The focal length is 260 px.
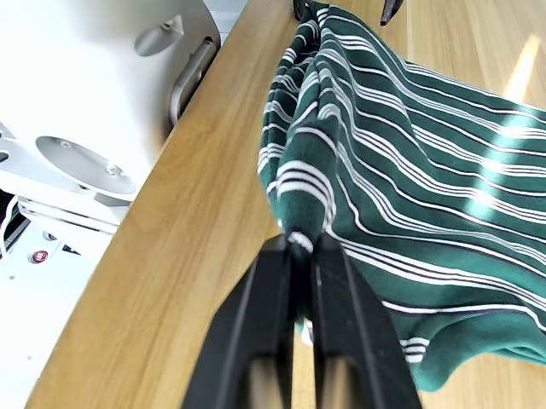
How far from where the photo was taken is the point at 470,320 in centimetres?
12.8

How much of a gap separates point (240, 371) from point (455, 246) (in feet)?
0.454

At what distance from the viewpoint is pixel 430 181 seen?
0.171 meters

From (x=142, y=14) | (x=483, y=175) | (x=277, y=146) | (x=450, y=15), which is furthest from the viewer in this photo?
(x=450, y=15)

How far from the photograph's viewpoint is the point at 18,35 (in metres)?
0.082

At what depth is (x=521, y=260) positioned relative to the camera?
0.153m

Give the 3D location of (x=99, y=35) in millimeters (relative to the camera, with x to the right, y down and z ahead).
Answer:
(-61, -61, 86)

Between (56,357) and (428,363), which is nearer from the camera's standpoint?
(56,357)

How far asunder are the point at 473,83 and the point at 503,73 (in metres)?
0.064

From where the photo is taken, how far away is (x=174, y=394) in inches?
3.42

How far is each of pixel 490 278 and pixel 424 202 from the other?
5.3 centimetres

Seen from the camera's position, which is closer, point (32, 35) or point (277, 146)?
point (32, 35)

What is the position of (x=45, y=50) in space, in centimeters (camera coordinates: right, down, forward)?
(-7.9, -5.7, 8.6)

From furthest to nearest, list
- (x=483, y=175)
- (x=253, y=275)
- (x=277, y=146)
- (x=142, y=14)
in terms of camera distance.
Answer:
(x=483, y=175)
(x=277, y=146)
(x=142, y=14)
(x=253, y=275)

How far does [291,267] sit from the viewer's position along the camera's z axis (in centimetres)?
7.4

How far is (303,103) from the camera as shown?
13.4cm

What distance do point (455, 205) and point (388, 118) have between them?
71 mm

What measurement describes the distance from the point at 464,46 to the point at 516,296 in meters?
0.267

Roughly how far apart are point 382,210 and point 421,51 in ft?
0.627

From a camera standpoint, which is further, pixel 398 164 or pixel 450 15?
pixel 450 15

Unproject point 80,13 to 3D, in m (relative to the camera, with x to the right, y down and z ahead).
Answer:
(-0.062, -0.064, 0.079)

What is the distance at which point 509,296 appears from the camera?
136 mm

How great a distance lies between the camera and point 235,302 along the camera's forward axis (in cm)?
6.4
